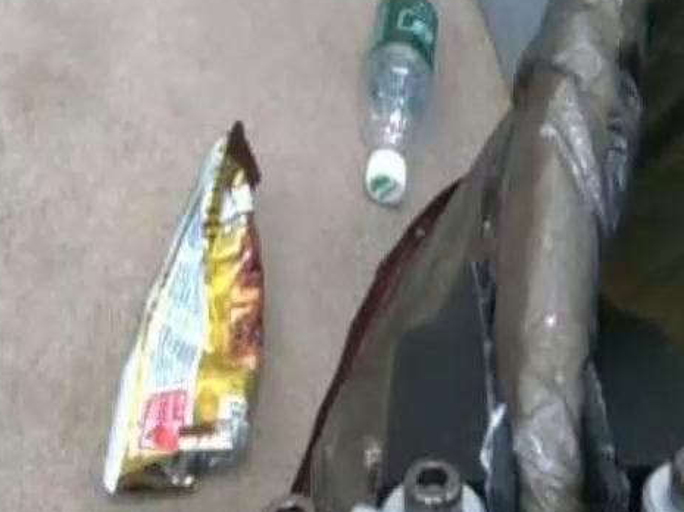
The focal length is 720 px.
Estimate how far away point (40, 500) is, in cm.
36.1
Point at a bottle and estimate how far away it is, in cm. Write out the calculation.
Location: (399, 83)
Endpoints: (365, 86), (427, 99)
Size in pixels = √((427 - 365)² + (99 - 86)²) = 63 px
Actual size ≈ 5.3 cm
Depth = focal length × actual size / size in pixels = 720 × 5.3 / 63 = 60.6 cm
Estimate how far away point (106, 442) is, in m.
0.390
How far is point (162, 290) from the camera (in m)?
0.430
